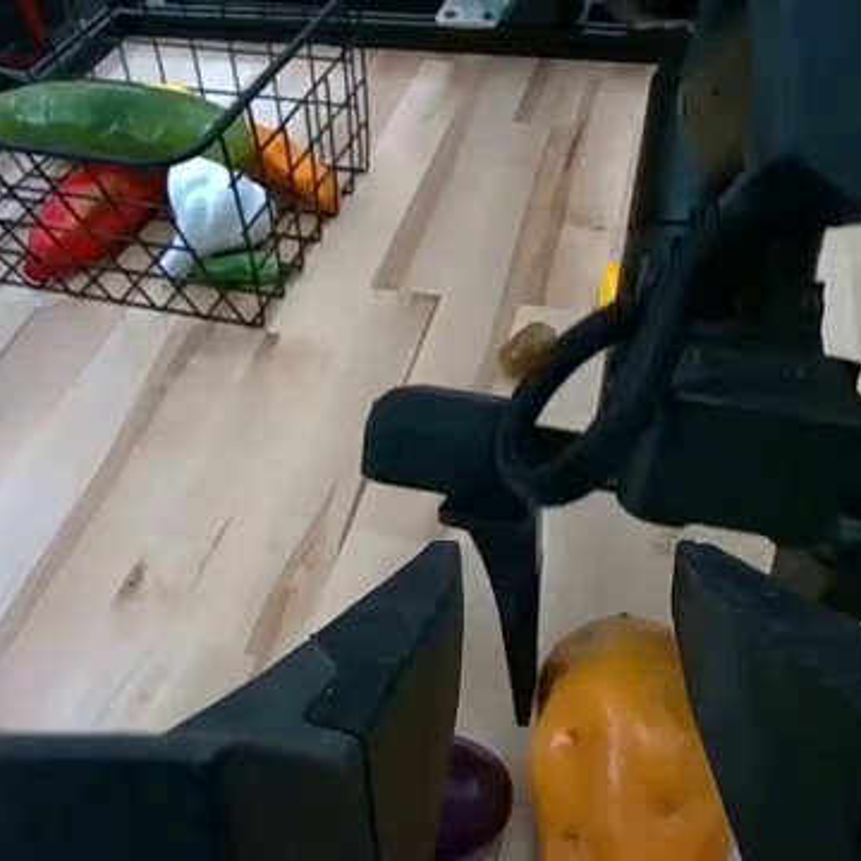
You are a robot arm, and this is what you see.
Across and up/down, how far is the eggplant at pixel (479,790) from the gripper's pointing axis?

left: 1.7cm; down: 13.1cm

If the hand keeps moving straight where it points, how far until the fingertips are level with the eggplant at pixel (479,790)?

9.3cm

